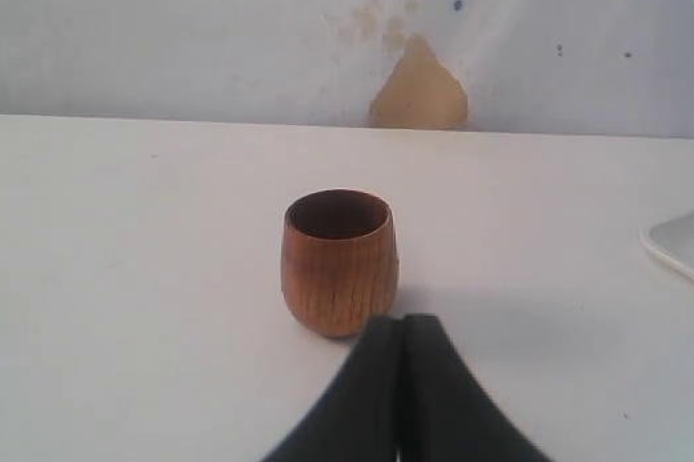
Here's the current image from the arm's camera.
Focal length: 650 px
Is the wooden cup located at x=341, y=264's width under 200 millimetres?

Yes

